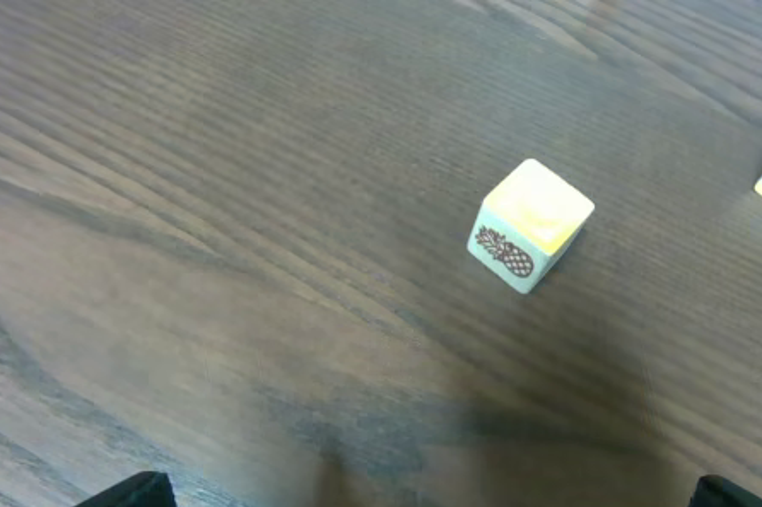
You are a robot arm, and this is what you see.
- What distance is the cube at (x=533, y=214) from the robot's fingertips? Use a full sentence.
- Right now, the cube at (x=533, y=214) is 11.5 cm from the gripper tips.
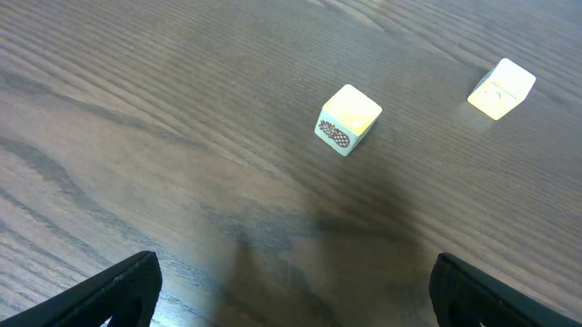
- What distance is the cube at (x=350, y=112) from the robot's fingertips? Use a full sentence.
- Right now, the cube at (x=350, y=112) is 11.6 cm from the gripper tips.
